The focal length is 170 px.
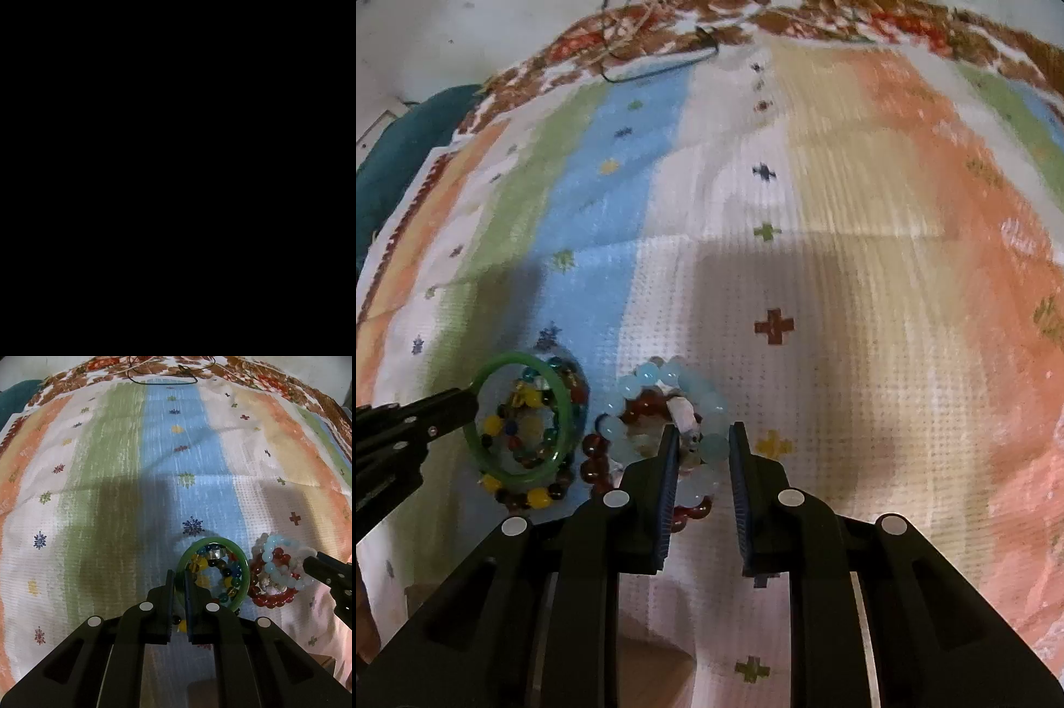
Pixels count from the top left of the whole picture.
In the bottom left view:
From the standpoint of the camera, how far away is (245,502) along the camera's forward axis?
0.185 meters

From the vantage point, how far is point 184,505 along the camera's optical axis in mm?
181

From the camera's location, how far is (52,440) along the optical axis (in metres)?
0.216

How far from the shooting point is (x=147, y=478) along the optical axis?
191 millimetres

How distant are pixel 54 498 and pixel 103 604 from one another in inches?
5.91

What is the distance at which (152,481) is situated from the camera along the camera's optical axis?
0.621ft

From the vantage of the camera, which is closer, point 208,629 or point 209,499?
point 208,629

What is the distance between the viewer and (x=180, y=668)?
0.392 ft

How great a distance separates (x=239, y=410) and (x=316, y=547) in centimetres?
30.7

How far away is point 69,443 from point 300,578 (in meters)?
0.380

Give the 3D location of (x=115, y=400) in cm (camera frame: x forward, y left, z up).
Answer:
(26.3, 13.4, 29.0)

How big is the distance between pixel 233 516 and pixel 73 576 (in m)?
0.184

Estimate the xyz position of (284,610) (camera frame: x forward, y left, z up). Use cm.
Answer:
(14.3, -12.2, -8.8)

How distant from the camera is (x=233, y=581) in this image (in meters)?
0.144

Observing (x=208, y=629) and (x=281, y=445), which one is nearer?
(x=208, y=629)

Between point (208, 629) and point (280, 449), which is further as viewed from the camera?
point (280, 449)

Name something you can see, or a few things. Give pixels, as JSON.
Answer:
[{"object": "green jade bangle", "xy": [241, 556]}, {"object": "thin black cord necklace", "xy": [162, 378]}, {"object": "dark red bead bracelet", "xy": [273, 601]}, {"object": "multicoloured bead bracelet", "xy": [226, 573]}, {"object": "pale blue bead bracelet", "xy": [271, 565]}]

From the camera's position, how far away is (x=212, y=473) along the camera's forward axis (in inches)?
7.74
